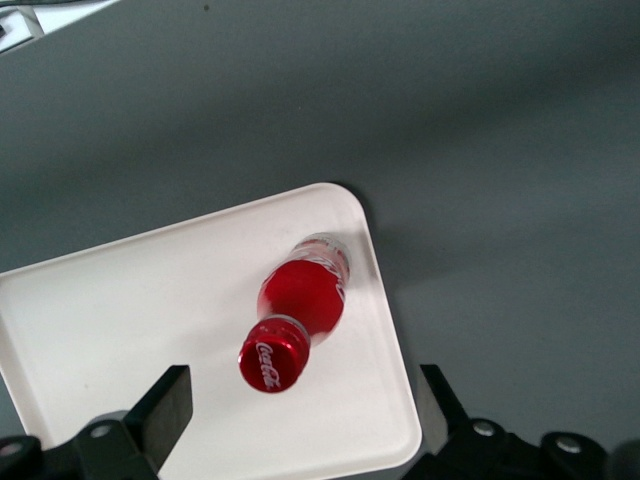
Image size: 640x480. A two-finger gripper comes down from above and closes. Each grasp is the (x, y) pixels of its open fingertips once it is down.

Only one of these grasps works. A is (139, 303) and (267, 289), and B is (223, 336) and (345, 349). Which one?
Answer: B

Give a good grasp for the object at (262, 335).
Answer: [[237, 312], [330, 353]]

